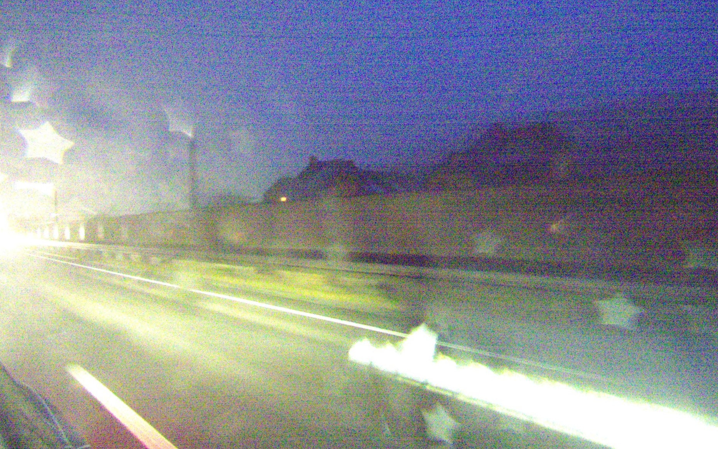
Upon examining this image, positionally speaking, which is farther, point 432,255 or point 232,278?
point 232,278

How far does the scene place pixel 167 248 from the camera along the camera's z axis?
51.3 feet

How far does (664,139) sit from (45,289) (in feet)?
42.9

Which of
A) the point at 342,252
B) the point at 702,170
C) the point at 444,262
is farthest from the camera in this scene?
the point at 342,252

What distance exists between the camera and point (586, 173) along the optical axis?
5.76 m

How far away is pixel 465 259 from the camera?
7.03m

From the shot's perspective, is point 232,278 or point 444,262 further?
point 232,278

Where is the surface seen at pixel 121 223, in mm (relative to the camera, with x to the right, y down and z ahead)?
(-12060, -37, 19409)

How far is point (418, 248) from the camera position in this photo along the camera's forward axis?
7.71m

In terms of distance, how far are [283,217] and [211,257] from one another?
8.31 feet

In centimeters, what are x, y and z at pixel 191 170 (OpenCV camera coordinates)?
(-1109, -348, 2531)

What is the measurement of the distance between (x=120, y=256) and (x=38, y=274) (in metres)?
3.67

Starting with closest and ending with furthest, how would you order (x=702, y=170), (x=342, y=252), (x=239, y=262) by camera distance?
(x=702, y=170), (x=342, y=252), (x=239, y=262)

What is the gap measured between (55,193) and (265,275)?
6669 centimetres

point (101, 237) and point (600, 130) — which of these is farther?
point (101, 237)

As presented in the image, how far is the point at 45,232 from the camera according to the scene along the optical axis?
107ft

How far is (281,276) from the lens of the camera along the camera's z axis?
10.2 m

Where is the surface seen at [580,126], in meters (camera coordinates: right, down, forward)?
(3.31, -1.42, 5.76)

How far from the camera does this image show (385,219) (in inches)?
324

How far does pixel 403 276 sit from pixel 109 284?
27.0ft

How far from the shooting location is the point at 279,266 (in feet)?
29.4

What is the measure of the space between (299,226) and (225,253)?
3889 millimetres

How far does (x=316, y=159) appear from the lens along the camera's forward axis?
5984 cm
